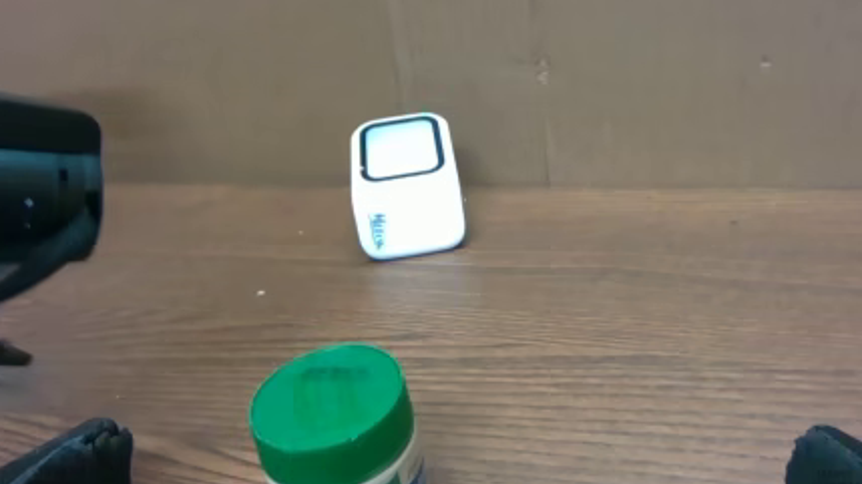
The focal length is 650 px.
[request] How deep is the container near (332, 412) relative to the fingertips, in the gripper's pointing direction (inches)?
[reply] Estimated 5.2 in.
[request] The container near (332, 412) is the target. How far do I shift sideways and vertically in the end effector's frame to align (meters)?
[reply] It's 0.060 m to the left and 0.109 m down in the gripper's frame.
